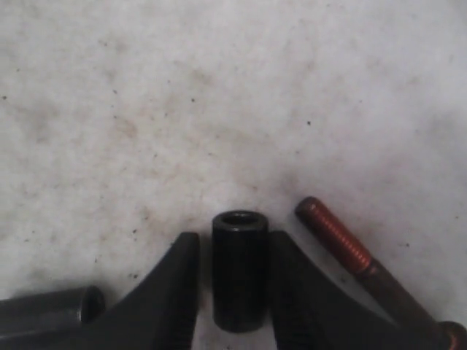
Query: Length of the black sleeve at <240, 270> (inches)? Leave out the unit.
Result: 1.5
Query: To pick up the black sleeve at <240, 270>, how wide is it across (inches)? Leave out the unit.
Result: 0.7
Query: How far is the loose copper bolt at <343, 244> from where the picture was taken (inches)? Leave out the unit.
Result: 4.5
